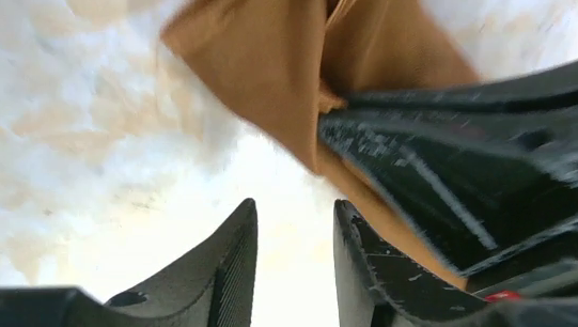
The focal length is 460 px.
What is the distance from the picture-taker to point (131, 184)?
17.1cm

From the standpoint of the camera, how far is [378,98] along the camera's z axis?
167 mm

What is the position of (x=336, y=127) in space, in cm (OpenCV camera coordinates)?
(1.8, -1.3, 17.3)

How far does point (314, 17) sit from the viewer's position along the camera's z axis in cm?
13.8

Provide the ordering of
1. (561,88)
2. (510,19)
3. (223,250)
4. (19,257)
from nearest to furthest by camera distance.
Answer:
1. (223,250)
2. (561,88)
3. (19,257)
4. (510,19)

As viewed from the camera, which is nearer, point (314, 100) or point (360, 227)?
point (360, 227)

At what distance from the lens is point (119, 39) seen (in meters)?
0.152

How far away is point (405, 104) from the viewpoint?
0.162 m

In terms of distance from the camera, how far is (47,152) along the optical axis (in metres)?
0.155

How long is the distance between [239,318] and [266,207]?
98mm

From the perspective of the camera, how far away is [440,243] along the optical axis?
6.61 inches

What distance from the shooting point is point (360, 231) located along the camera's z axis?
11.5 centimetres

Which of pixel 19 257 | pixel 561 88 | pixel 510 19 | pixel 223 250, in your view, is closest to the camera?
pixel 223 250

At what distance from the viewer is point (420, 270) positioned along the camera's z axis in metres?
0.091

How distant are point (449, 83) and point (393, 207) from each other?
58 millimetres

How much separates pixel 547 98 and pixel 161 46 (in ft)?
0.410

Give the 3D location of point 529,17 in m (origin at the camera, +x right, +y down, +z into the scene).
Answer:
(0.119, -0.072, 0.223)

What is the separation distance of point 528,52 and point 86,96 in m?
0.208

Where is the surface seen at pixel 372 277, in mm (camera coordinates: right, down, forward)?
(15, 21, 86)

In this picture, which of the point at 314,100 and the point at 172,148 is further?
the point at 172,148

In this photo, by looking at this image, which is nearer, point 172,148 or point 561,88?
point 561,88

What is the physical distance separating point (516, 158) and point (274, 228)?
10.5 centimetres

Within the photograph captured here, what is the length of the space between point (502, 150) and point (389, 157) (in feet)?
0.142
